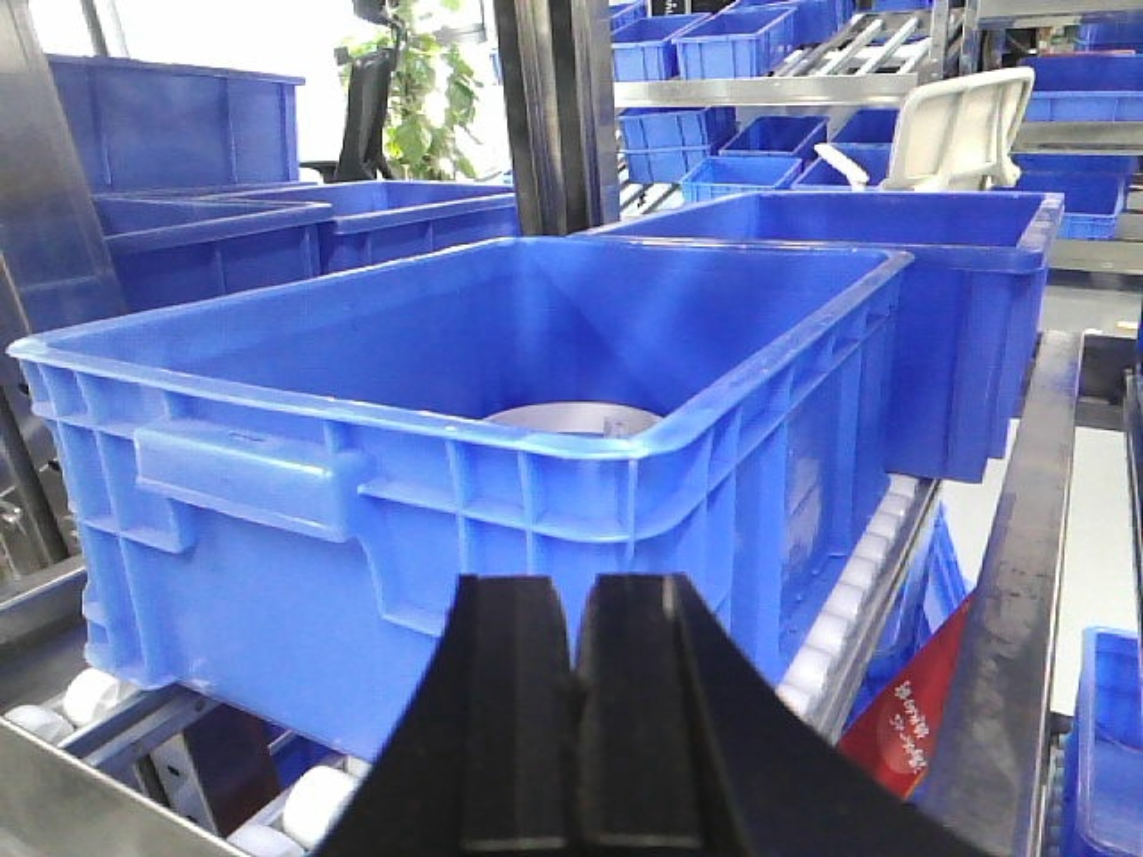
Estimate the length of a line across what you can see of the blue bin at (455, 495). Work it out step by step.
Real size ≈ 44.1 cm
Edges: (88, 565), (882, 414)
Apparent size = √((882 − 88)² + (565 − 414)²) = 808 px
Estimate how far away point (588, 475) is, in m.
0.261
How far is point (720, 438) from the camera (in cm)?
30.5
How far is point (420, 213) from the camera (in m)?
0.931
